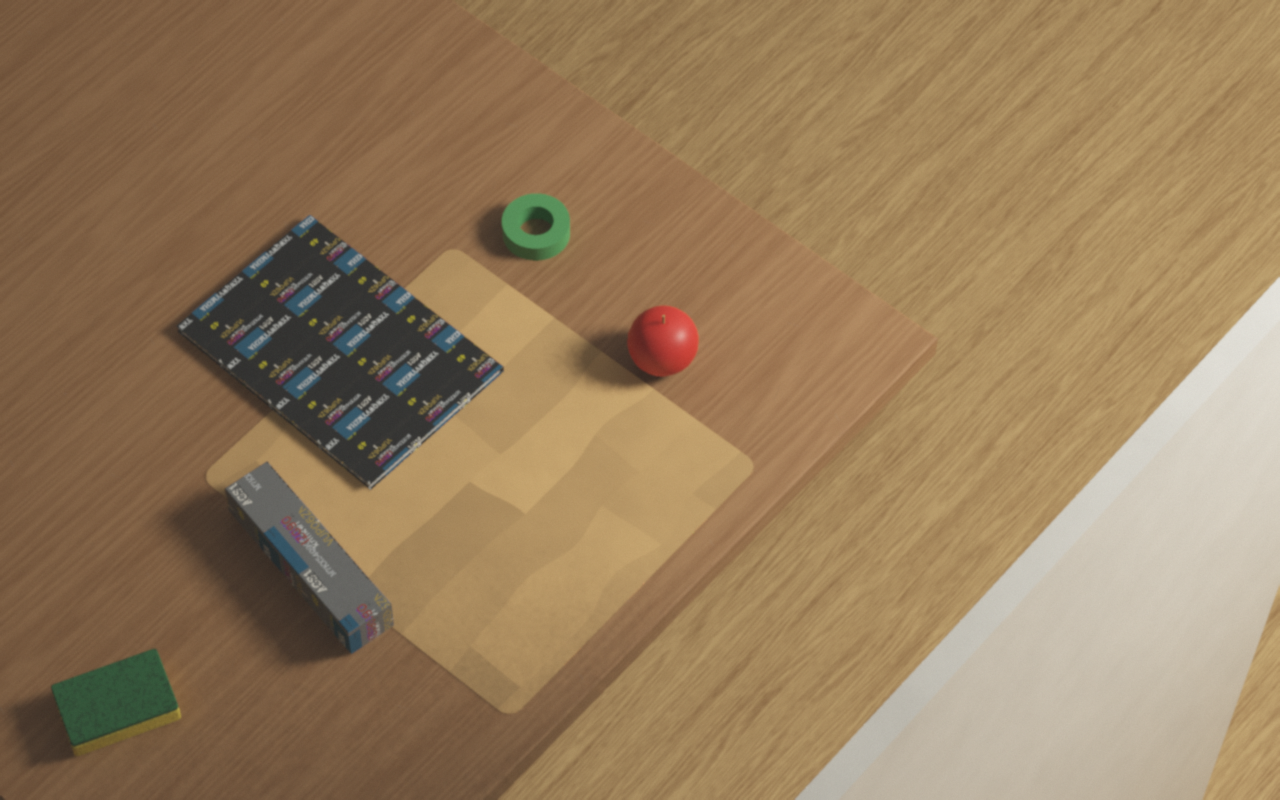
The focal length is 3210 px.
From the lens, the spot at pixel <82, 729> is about 2.6 m away.
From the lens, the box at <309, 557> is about 2.7 m away.
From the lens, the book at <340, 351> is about 2.8 m away.
